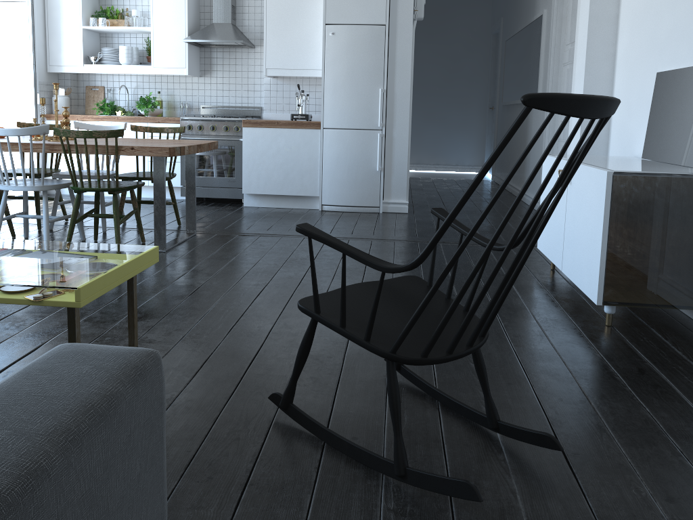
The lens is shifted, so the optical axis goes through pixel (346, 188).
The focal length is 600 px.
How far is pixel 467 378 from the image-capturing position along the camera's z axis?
219 cm

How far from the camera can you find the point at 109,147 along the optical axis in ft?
12.5

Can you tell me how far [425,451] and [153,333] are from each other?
1357mm

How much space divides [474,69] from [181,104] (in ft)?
18.3

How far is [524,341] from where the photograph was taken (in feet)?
8.42

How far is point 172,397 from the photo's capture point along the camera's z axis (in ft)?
6.50

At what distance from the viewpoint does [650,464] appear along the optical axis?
166 cm

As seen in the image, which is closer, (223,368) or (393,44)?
(223,368)

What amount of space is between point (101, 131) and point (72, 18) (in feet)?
11.0

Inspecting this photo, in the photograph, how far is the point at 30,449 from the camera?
809 millimetres

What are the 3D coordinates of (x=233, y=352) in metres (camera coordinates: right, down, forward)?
(-0.45, 0.65, 2.37)

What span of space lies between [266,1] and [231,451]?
16.8 ft

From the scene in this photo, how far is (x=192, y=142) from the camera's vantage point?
453cm

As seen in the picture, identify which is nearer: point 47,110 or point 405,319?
point 405,319

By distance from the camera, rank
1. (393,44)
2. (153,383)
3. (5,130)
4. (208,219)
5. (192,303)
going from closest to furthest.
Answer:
(153,383)
(192,303)
(5,130)
(208,219)
(393,44)

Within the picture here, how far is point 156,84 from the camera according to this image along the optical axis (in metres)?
6.79

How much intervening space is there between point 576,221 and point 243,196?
3852 millimetres

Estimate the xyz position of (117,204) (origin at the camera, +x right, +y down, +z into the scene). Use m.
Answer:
(-1.50, 0.10, 3.91)

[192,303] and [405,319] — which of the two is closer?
[405,319]

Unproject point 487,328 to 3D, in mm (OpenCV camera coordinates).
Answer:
(400, 395, 1691)

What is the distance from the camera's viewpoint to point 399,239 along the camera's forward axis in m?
4.62

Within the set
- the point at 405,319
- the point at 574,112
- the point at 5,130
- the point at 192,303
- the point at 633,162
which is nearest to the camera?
the point at 574,112

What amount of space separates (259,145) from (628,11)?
3.44 meters
